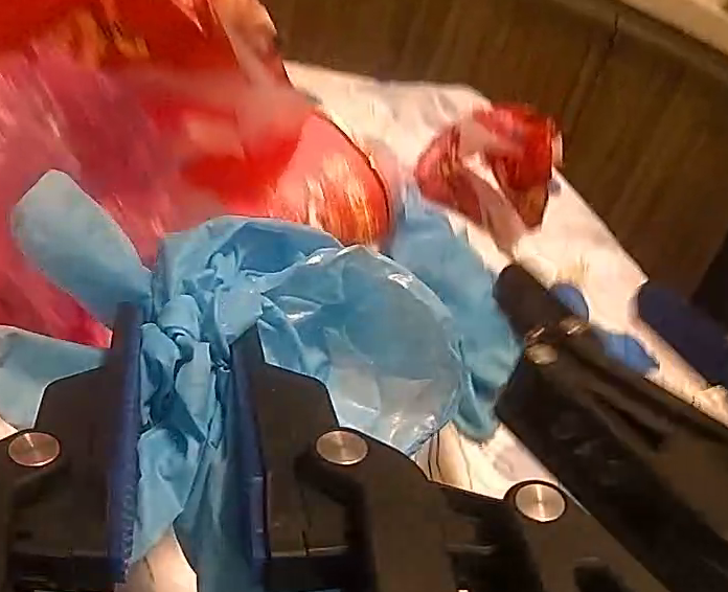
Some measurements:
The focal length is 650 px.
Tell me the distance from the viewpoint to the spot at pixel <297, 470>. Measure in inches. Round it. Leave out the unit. 3
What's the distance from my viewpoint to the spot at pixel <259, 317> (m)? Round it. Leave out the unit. 0.12
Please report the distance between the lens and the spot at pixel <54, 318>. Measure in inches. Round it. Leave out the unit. 6
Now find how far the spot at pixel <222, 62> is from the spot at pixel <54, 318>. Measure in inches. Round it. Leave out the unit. 4
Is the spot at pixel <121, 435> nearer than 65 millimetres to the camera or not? no
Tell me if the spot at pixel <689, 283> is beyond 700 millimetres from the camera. yes
